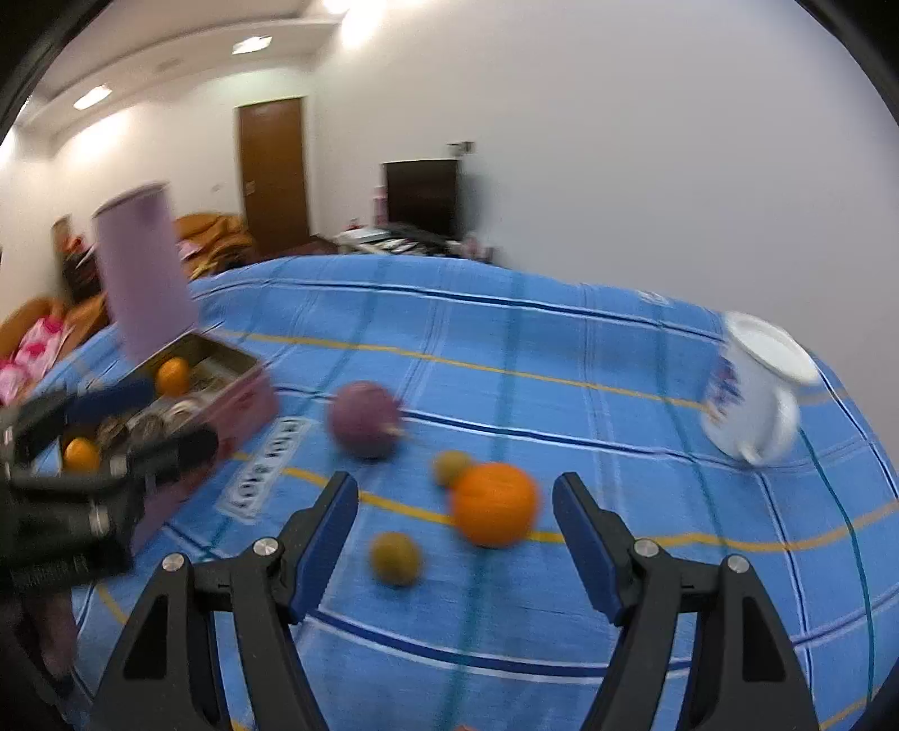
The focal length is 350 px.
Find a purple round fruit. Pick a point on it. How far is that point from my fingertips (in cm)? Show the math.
Where the fingertips would meet: pixel (456, 482), depth ≈ 12.9 cm
Purple round fruit: pixel (366, 428), depth ≈ 20.1 cm
Forward = object depth − fingertip depth = 20.1 − 12.9 = 7.2 cm
Right of the fingertips ≈ -5.3 cm
Down from the fingertips ≈ -1.2 cm
Distance = √(forward² + right² + down²) = √(7.2² + (-5.3)² + (-1.2)²) = 9.0 cm
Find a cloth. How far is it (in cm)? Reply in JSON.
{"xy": [562, 349], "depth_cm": 32.1}
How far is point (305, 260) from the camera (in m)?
0.412
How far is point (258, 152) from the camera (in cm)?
294.1
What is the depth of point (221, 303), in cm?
41.3
